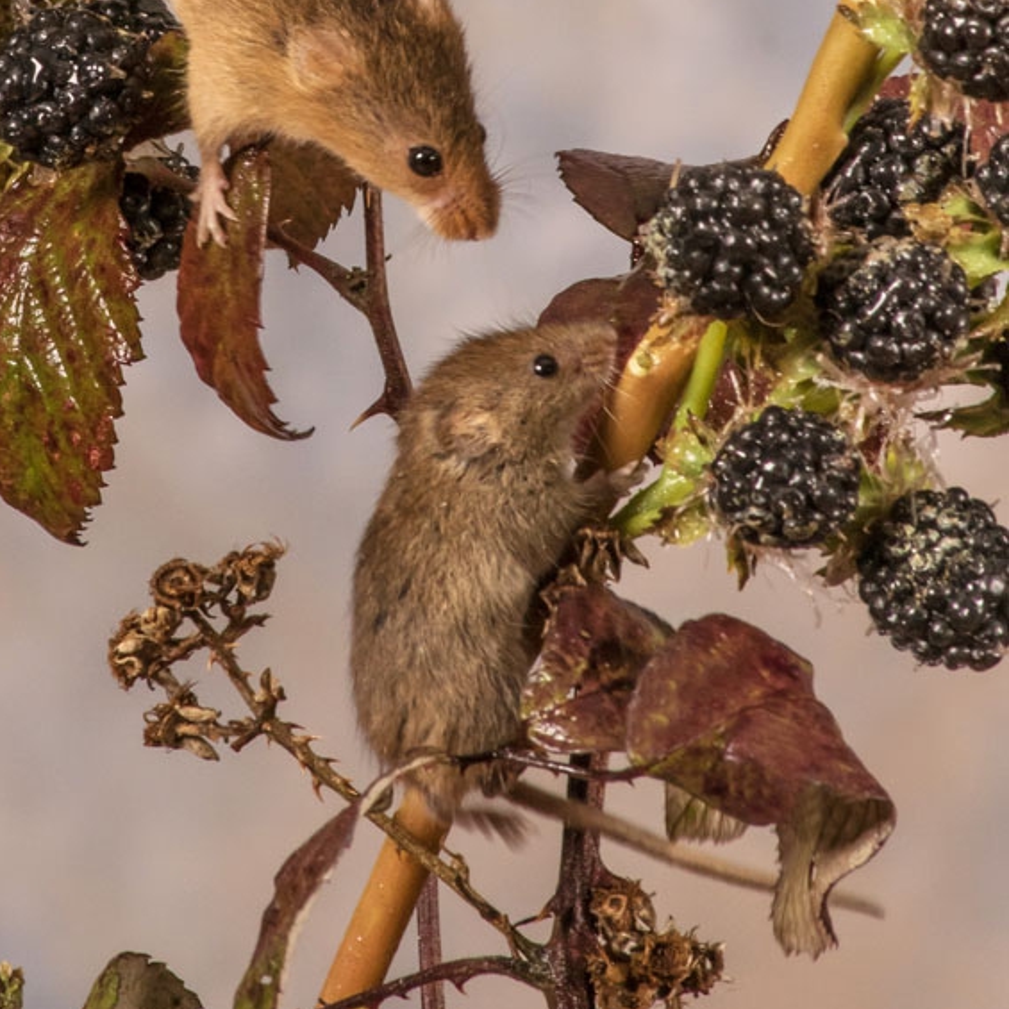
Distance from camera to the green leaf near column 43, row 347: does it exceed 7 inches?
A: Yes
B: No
A
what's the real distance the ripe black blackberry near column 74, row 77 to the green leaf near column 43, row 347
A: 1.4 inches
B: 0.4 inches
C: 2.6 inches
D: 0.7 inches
A
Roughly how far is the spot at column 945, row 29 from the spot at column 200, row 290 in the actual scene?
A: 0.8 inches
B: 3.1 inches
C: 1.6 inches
B
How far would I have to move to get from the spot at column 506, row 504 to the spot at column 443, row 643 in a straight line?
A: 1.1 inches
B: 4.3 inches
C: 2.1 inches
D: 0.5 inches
D
